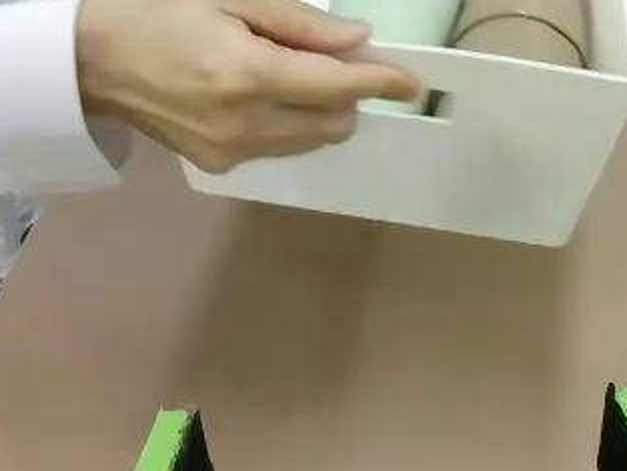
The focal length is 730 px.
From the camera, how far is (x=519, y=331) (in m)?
0.554

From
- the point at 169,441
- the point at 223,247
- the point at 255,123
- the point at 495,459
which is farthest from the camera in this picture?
the point at 223,247

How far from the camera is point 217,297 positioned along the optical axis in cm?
59.2

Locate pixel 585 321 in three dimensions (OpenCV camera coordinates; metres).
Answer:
(0.219, 0.071, 0.556)

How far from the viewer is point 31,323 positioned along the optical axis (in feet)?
1.927

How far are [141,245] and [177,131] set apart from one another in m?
0.340

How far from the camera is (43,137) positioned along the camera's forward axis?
0.305 m

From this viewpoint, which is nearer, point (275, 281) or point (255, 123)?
point (255, 123)

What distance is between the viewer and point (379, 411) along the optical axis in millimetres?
523

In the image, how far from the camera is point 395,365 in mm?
545

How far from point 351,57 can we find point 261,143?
5.3 cm

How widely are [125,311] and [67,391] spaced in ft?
0.276

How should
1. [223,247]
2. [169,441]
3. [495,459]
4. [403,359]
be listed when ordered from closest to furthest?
[169,441] < [495,459] < [403,359] < [223,247]

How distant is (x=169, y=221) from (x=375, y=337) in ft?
0.712

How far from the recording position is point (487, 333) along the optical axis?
55.6 centimetres

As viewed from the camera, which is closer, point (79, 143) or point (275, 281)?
point (79, 143)

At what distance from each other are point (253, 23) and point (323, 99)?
4.5 cm

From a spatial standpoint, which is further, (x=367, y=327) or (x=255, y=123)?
(x=367, y=327)

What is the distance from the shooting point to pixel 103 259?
2.045 feet

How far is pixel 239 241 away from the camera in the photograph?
0.628 m

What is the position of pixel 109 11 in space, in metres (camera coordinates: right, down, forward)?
(-0.087, -0.094, 0.291)

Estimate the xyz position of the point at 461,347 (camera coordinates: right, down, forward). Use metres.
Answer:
(0.114, 0.087, 0.549)

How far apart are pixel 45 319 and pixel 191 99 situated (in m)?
0.369
